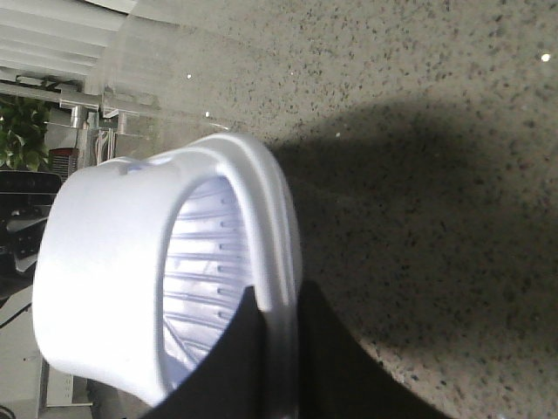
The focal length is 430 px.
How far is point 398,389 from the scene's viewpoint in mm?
67

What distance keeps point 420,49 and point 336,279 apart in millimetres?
112

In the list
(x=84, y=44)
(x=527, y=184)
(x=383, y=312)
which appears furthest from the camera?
(x=84, y=44)

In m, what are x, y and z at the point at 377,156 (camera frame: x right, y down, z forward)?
(0.043, -0.020, 0.195)

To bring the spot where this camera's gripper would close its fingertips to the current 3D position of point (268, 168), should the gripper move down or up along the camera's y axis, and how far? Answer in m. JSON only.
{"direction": "up", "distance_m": 0.041}

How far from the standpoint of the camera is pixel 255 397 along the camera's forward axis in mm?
67

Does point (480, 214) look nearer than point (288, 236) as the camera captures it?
No

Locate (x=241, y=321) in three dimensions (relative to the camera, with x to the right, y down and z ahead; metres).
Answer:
(-0.009, 0.026, 0.093)

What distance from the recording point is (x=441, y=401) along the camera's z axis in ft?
0.508

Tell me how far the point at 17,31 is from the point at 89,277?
44.78 inches

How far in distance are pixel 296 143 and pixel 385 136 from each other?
75mm

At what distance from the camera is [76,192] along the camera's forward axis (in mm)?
185

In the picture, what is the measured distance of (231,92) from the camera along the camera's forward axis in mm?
351

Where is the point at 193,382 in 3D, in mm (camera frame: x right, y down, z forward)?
(-15, 30, 71)

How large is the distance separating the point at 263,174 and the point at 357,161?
10.0 cm

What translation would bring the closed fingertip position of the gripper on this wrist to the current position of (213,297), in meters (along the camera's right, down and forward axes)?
(-0.029, 0.007, 0.056)

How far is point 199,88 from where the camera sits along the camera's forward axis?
427 millimetres

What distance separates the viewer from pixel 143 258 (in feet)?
0.467

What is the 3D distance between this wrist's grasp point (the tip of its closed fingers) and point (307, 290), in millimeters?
15

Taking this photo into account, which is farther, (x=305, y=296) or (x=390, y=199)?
(x=390, y=199)

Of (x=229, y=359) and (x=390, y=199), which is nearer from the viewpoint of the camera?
(x=229, y=359)

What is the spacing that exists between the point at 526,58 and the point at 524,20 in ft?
0.044

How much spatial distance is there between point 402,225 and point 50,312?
0.148m

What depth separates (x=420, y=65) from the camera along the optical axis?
0.178m

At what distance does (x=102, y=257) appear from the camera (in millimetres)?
158

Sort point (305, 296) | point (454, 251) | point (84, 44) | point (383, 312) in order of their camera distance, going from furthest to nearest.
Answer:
1. point (84, 44)
2. point (383, 312)
3. point (454, 251)
4. point (305, 296)

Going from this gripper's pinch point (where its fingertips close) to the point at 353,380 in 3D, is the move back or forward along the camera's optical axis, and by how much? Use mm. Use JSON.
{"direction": "back", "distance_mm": 47}
